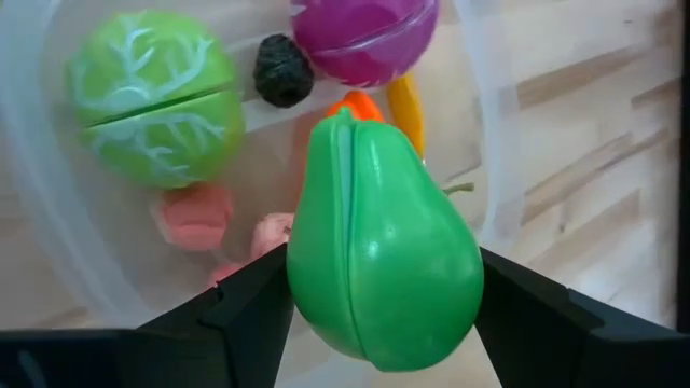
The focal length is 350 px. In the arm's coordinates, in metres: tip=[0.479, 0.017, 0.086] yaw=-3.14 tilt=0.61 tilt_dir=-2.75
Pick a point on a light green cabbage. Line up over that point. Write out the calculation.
Light green cabbage: at (156, 97)
Spot straight below the gripper: (290, 221)
Gap right in the image ≈ -0.058 m
Gap up in the image ≈ 0.048 m
Image right, in the arm's axes = (cos(yaw), sin(yaw)) = (cos(-3.14), sin(-3.14)) = (-1.000, -0.002)
Image up, in the arm's axes = (-sin(yaw), cos(yaw)) = (0.002, -1.000)
Move = gap right × image right + gap up × image up = -0.058 × (-1.000, -0.002) + 0.048 × (0.002, -1.000) = (0.058, -0.048) m
Goal = tip + move = (0.479, 0.017) + (0.058, -0.048) = (0.537, -0.031) m
Distance to move = √(0.058² + (-0.048)²) = 0.075 m
Lined up to begin with (within 0.02 m)? 0.075 ≥ 0.02, so no
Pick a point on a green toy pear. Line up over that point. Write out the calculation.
Green toy pear: at (377, 244)
Spot straight below the gripper: (290, 221)
Gap right in the image ≈ -0.021 m (measured parallel to the ground, though from here the point appears right of the landing spot)
Gap up in the image ≈ 0.013 m (measured parallel to the ground, though from here the point appears below the landing spot)
Image right, in the arm's axes = (cos(yaw), sin(yaw)) = (cos(-3.14), sin(-3.14)) = (-1.000, -0.002)
Image up, in the arm's axes = (-sin(yaw), cos(yaw)) = (0.002, -1.000)
Move = gap right × image right + gap up × image up = -0.021 × (-1.000, -0.002) + 0.013 × (0.002, -1.000) = (0.021, -0.013) m
Goal = tip + move = (0.479, 0.017) + (0.021, -0.013) = (0.500, 0.004) m
Distance to move = √(0.021² + (-0.013)²) = 0.025 m
Lined up to begin with (within 0.02 m)? 0.025 ≥ 0.02, so no
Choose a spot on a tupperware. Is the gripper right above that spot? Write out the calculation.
Tupperware: at (44, 216)
Spot straight below the gripper: (290, 221)
Gap right in the image ≈ -0.092 m
Gap up in the image ≈ 0.010 m
Image right, in the arm's axes = (cos(yaw), sin(yaw)) = (cos(-3.14), sin(-3.14)) = (-1.000, -0.002)
Image up, in the arm's axes = (-sin(yaw), cos(yaw)) = (0.002, -1.000)
Move = gap right × image right + gap up × image up = -0.092 × (-1.000, -0.002) + 0.010 × (0.002, -1.000) = (0.092, -0.010) m
Goal = tip + move = (0.479, 0.017) + (0.092, -0.010) = (0.571, 0.007) m
Distance to move = √(0.092² + (-0.010)²) = 0.093 m
Lined up (within 0.02 m)? 0.093 ≥ 0.02, so no
